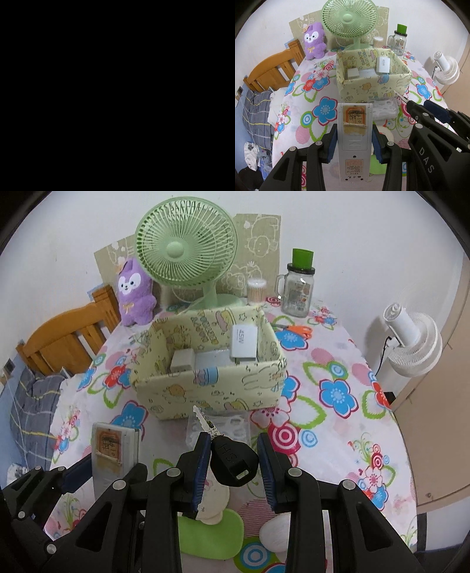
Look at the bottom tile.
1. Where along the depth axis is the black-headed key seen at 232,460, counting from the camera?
11.1 cm
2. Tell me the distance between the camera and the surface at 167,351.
32.4 cm
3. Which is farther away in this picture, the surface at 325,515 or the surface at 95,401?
the surface at 95,401
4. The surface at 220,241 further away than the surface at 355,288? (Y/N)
N
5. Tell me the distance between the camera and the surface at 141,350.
23.5 cm
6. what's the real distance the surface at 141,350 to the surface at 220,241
23.1 cm
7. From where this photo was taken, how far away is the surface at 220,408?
25.5 cm
